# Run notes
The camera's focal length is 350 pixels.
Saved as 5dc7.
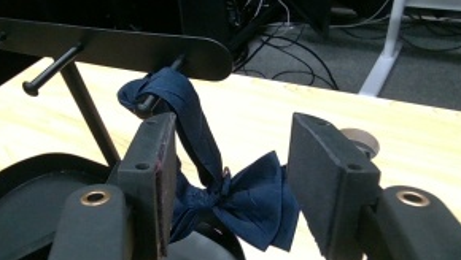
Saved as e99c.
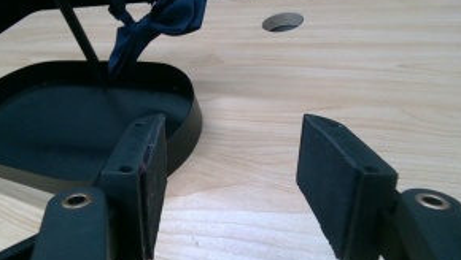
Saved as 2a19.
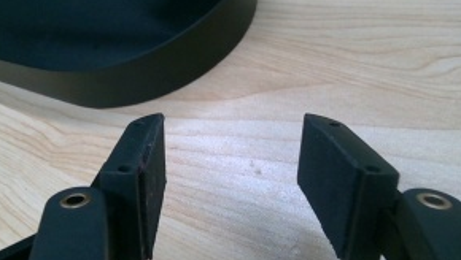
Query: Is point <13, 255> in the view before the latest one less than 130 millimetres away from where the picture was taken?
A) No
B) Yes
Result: B
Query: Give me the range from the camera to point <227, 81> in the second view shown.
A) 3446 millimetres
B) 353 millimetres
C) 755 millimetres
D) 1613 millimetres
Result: B
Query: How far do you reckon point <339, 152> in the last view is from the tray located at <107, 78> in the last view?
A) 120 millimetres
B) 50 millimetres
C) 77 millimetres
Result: A
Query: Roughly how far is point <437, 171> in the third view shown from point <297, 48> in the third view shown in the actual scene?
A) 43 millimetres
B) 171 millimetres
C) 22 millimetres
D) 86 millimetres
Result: D
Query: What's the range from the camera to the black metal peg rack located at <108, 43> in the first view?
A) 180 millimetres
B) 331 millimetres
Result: A
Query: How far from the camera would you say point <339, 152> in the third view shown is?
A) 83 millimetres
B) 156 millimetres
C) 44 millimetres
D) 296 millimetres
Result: A
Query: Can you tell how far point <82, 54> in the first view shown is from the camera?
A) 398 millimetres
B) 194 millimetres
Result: B
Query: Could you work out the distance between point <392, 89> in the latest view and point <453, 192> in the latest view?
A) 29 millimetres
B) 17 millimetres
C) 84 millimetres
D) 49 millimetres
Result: D
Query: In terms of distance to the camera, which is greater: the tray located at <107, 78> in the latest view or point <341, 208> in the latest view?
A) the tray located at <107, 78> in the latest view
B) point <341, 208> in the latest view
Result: A
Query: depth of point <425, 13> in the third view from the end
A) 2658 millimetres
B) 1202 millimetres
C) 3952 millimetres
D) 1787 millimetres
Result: D
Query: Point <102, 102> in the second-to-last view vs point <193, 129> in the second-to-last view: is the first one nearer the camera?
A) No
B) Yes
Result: A
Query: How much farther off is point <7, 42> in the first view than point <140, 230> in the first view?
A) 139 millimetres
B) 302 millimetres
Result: A
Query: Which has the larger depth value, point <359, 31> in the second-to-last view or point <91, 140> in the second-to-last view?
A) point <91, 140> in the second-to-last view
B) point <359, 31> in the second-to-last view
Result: B
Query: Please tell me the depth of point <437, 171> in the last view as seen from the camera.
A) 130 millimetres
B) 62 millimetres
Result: A
